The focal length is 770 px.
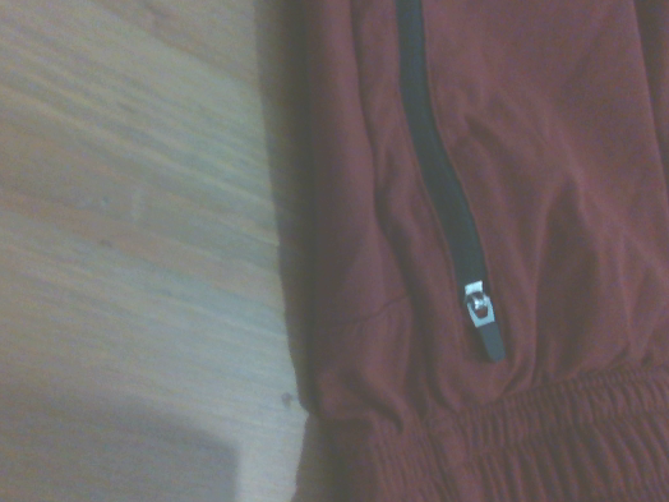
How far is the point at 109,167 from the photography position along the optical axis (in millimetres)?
159

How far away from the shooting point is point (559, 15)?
9.42 inches

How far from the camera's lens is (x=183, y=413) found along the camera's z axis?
0.17 m

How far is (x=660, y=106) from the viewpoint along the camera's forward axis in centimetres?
27.5

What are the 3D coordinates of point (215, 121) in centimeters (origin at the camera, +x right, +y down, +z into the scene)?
(-2.7, -2.9, 17.5)

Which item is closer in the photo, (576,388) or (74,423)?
(74,423)

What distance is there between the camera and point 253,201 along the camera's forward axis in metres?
0.18

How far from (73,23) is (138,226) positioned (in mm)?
43

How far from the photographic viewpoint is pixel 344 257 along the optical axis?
0.603ft

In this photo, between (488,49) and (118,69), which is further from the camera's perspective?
(488,49)

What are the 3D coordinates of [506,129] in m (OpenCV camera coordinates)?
(0.048, -0.034, 0.217)

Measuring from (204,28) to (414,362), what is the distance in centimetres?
9.5

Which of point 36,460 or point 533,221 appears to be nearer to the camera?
point 36,460

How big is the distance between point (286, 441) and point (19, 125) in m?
0.09

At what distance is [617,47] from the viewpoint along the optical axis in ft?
0.82

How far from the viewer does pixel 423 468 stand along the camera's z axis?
0.20m

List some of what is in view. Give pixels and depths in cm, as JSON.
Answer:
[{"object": "gathered elastic waistband", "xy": [544, 460], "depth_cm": 20.9}]

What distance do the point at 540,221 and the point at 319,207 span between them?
0.212 feet
